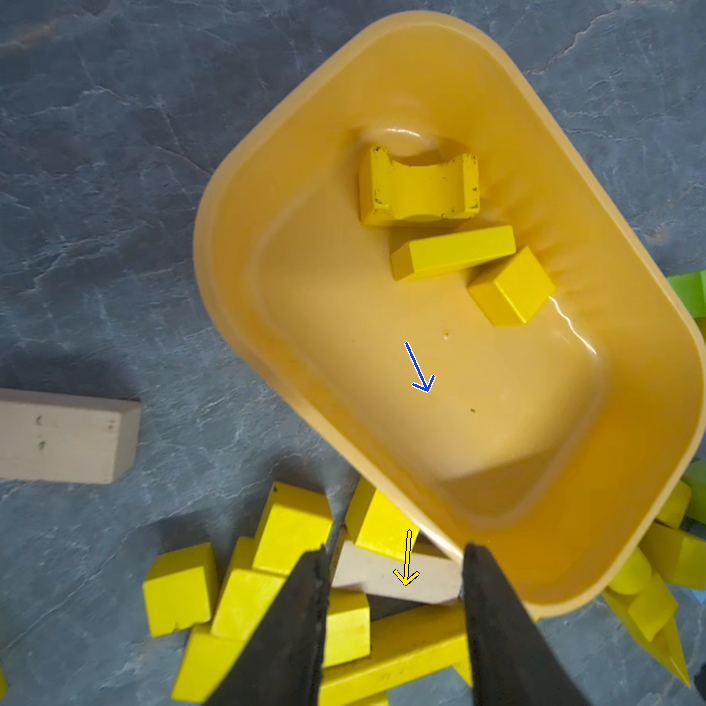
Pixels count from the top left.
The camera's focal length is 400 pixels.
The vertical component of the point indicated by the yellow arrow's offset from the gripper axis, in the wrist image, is 11.8 centimetres down.
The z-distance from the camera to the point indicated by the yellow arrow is 21.7 centimetres.
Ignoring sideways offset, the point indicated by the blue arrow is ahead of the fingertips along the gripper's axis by 13.4 centimetres.
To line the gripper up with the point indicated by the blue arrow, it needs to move 2.4 centimetres to the right.
